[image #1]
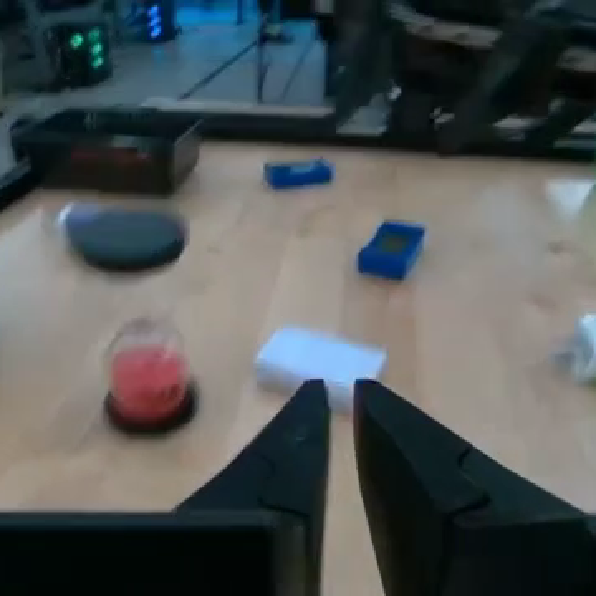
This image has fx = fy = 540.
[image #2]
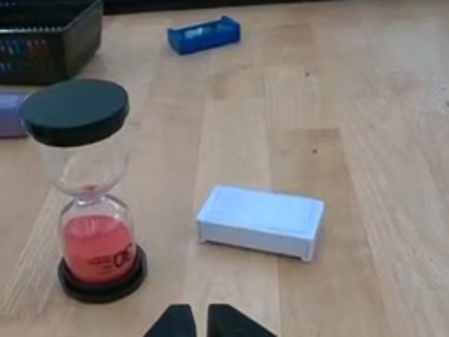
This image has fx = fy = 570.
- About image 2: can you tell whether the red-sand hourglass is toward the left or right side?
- left
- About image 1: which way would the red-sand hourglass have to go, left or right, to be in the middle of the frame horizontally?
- right
